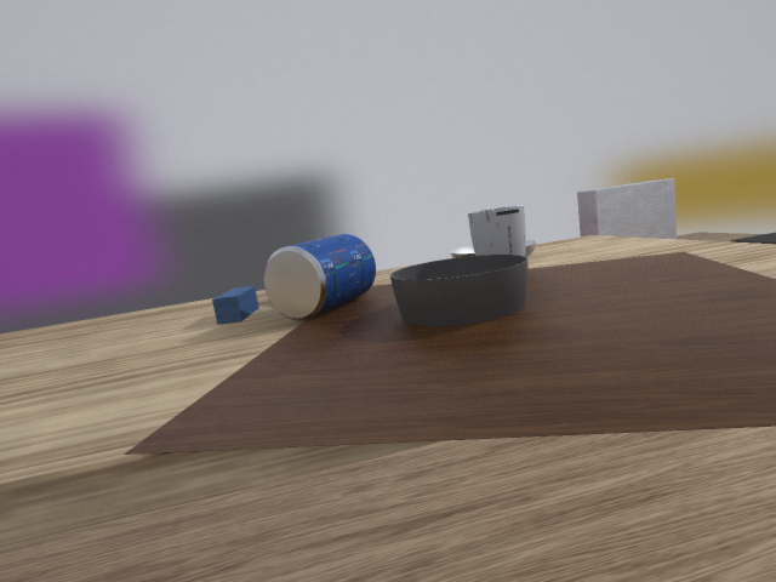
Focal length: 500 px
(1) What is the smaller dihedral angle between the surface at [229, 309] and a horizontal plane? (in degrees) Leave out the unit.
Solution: 90
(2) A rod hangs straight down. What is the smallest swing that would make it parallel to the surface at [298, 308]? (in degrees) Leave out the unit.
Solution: 0
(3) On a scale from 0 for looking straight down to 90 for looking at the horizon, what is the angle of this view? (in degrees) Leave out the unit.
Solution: 80
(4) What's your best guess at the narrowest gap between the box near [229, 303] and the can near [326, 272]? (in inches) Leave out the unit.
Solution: 1.7
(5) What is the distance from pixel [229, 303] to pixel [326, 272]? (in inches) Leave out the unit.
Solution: 5.0
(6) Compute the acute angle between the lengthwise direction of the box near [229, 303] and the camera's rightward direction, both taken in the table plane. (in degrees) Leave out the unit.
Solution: 89
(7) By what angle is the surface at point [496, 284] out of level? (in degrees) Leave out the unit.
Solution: 84
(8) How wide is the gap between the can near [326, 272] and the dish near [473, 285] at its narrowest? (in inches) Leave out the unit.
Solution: 2.4
